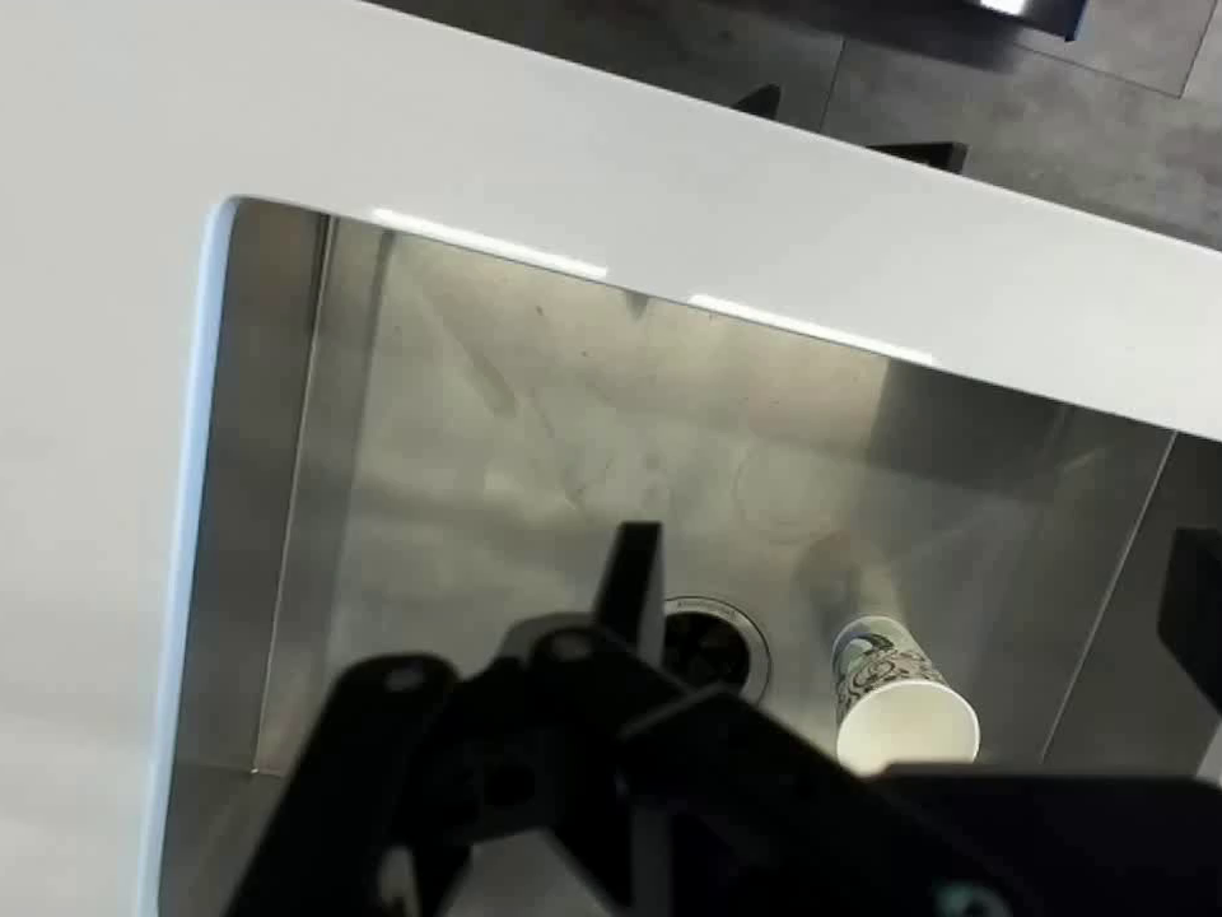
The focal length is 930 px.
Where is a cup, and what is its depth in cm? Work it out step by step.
Position in the image: (887, 688)
Endpoints: (836, 695), (954, 691)
Apparent span = √((954 - 836)² + (695 - 691)²) = 118 px
True span ≈ 7.4 cm
Distance from the camera = focal length × true span / apparent span = 930 × 7.4 / 118 = 58.3 cm
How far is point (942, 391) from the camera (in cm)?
62.0
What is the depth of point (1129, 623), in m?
0.66
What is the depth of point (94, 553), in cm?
43.4
